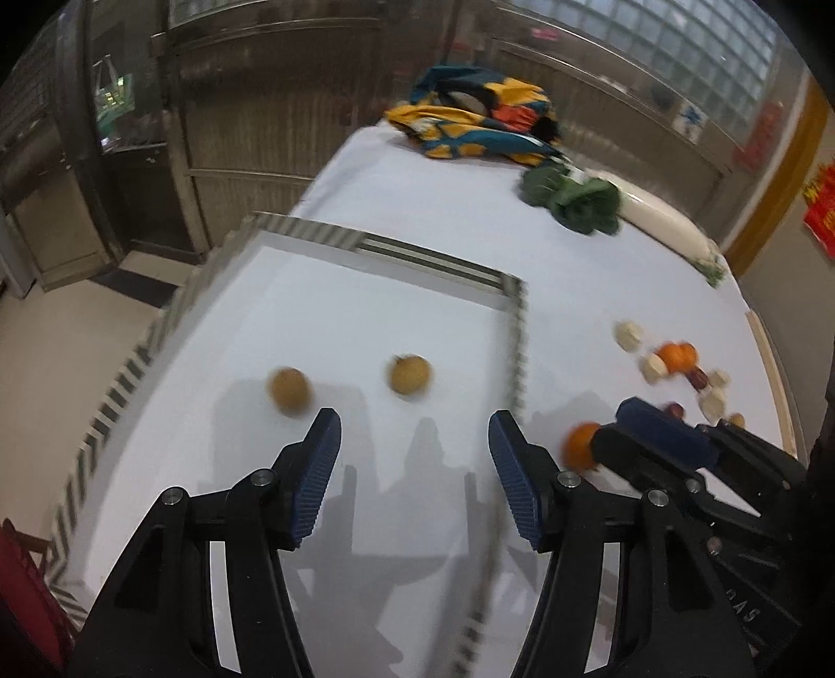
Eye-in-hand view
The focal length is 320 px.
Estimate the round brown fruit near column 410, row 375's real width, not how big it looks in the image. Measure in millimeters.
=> roughly 24 mm
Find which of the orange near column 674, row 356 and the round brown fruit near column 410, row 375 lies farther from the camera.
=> the orange
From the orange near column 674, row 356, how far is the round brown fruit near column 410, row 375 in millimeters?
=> roughly 252 mm
